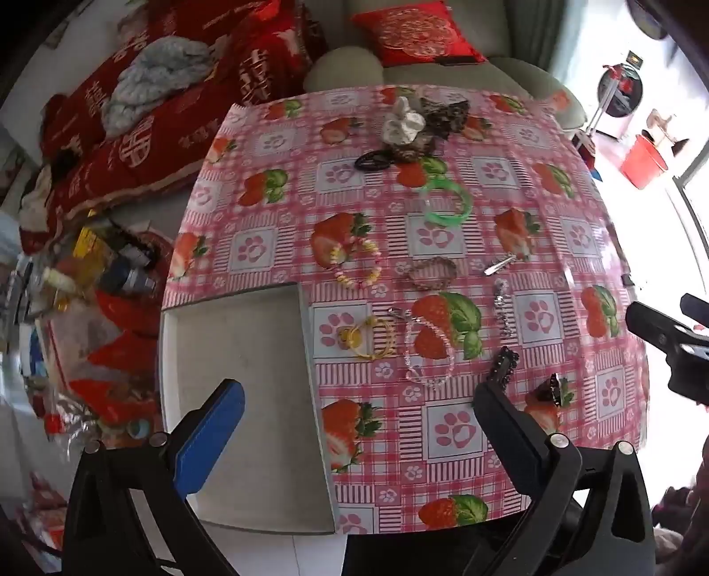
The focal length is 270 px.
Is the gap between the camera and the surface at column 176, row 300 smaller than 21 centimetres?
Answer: no
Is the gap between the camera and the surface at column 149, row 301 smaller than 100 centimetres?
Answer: yes
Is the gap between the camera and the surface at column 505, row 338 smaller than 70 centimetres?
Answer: yes
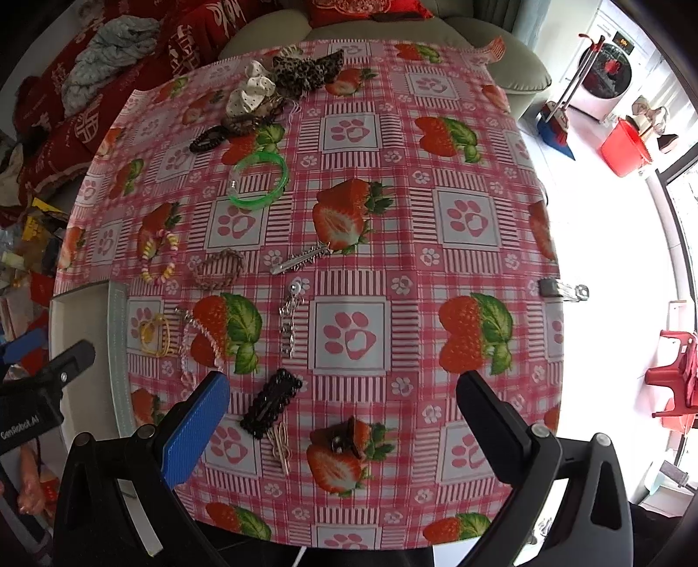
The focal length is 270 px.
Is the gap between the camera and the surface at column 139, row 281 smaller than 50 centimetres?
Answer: yes
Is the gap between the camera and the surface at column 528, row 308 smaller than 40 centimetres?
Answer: yes
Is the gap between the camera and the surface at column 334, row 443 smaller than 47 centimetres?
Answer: yes
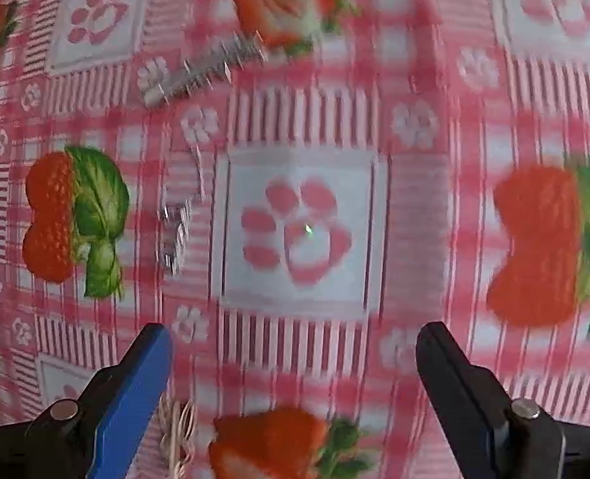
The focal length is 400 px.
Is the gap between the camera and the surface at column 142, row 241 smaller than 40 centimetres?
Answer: yes
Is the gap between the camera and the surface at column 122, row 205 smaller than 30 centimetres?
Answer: yes
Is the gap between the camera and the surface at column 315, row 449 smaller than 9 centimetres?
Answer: no
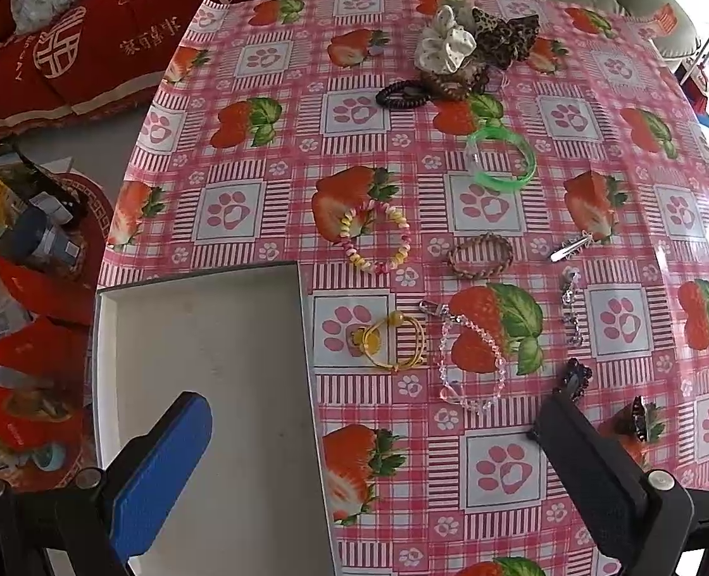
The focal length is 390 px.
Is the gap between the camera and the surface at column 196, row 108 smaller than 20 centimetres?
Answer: no
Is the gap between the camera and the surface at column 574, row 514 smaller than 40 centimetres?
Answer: yes
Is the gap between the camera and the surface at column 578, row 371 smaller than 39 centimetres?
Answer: yes
